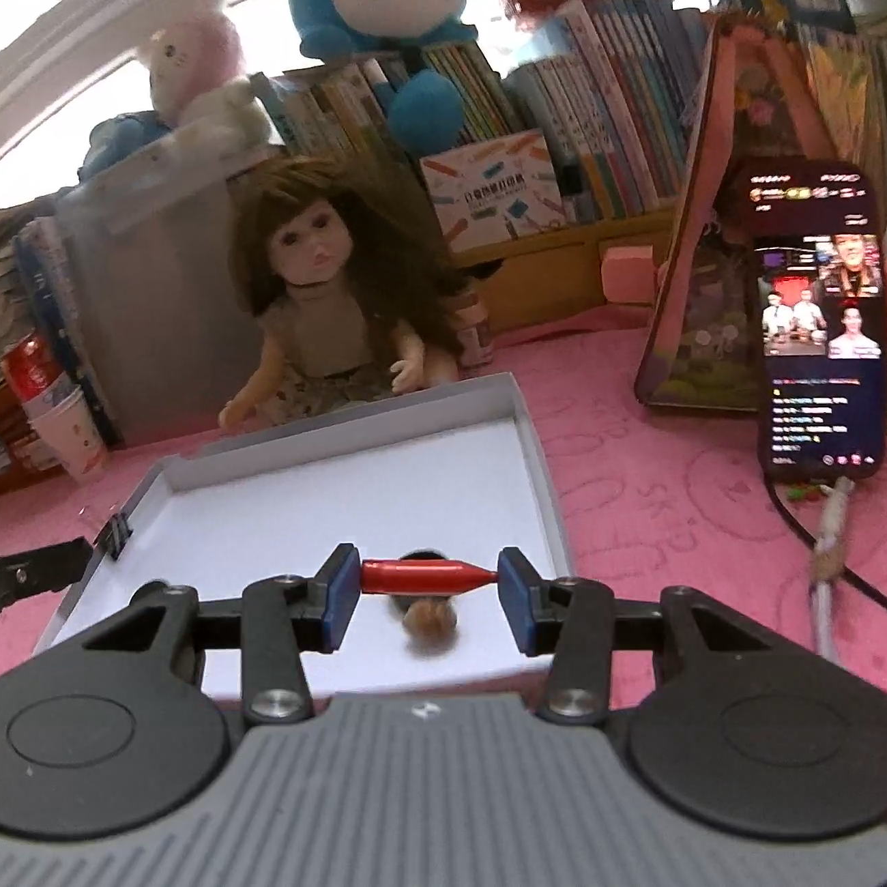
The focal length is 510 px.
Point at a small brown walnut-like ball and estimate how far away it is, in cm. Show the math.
Location: (431, 617)
Opposite edges: (402, 621), (456, 621)
Size in the image = 456 − 402 = 54 px
Actual size ≈ 2.4 cm
Depth = focal length × actual size ÷ size in the image = 510 × 2.4 ÷ 54 = 22.7 cm
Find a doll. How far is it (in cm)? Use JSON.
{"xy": [344, 288], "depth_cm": 39.2}
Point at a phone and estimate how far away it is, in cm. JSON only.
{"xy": [817, 303], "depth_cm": 19.5}
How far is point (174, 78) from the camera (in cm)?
42.4
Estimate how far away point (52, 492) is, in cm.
50.0
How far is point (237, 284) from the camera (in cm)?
39.9
